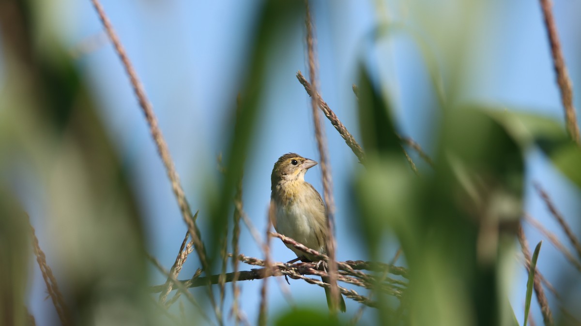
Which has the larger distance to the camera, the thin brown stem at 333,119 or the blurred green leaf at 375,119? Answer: the thin brown stem
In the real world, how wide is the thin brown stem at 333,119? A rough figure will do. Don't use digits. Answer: five millimetres
